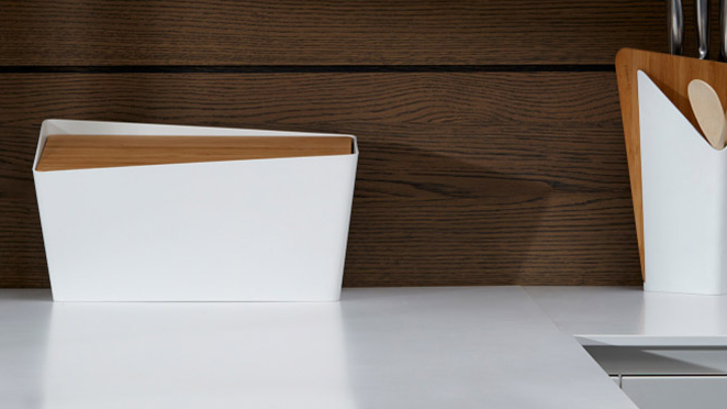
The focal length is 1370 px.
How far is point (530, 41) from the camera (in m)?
1.710
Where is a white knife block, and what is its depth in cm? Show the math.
Position in the image: (707, 198)
Edges: (644, 73), (714, 293)
Apparent size = √((714 - 644)² + (293 - 73)²) = 231 px
Actual size ≈ 26.6 cm
Depth = focal length × actual size / apparent size = 1370 × 26.6 / 231 = 157.8 cm
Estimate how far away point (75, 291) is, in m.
1.557
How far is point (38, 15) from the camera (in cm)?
169.8
